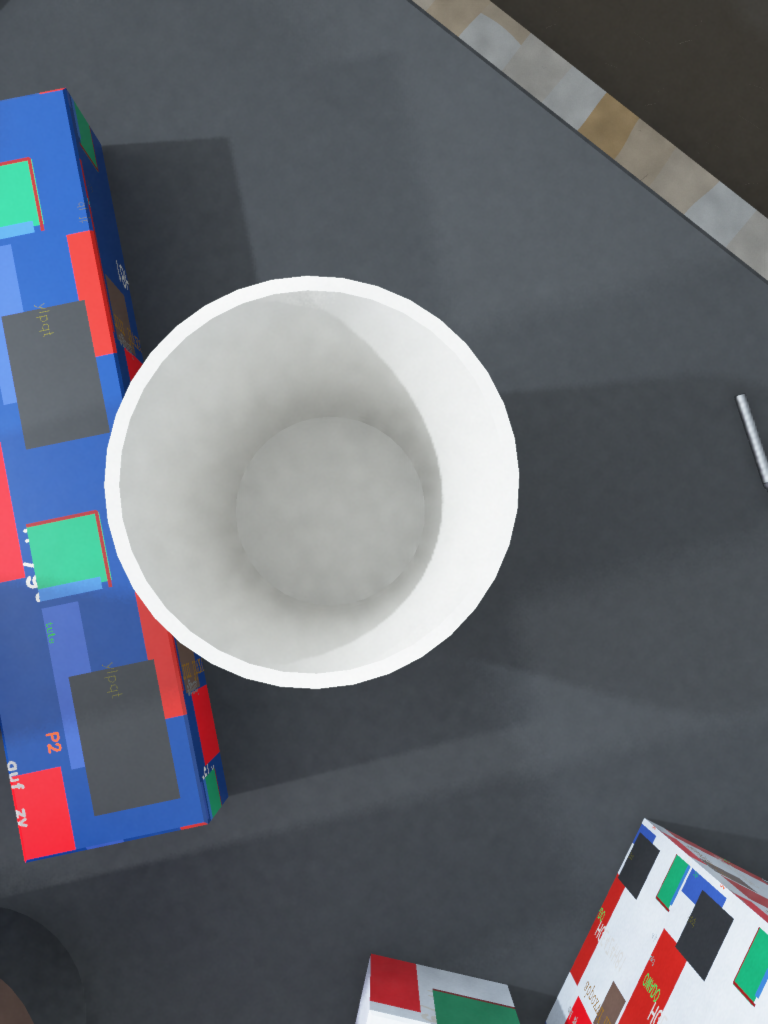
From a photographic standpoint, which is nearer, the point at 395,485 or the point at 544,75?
the point at 395,485

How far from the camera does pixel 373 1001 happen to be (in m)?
0.28

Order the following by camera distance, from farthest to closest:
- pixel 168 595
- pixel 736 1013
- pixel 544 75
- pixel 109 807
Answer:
pixel 544 75 → pixel 109 807 → pixel 168 595 → pixel 736 1013

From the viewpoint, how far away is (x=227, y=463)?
30.3 centimetres

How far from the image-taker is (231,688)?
32.0 cm

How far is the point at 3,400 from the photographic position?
28.6 centimetres

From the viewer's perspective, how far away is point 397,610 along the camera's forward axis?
27.5 centimetres

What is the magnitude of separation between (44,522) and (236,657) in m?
0.08

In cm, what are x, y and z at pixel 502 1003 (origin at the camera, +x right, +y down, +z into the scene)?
(3.1, 13.1, 29.8)

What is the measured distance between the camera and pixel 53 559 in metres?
0.28

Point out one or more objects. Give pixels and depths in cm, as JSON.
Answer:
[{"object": "box", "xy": [64, 584], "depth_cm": 28.3}]

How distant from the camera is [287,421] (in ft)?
1.04

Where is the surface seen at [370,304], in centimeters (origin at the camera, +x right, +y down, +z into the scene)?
(-0.3, -4.4, 23.7)

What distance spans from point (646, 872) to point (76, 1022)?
0.521 ft

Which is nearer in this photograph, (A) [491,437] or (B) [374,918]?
(A) [491,437]

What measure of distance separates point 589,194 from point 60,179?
0.15 m

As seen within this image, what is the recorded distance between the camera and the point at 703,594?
322mm

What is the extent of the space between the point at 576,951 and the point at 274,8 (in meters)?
0.29
